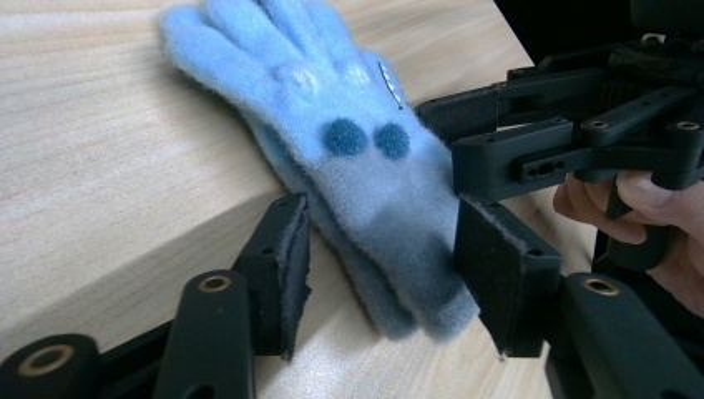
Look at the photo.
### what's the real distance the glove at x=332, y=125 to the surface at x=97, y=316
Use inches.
2.9 inches

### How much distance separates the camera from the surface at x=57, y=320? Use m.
0.070 metres

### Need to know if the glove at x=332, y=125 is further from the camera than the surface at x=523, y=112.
No

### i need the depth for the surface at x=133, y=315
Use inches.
3.1 inches

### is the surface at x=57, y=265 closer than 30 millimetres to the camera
No

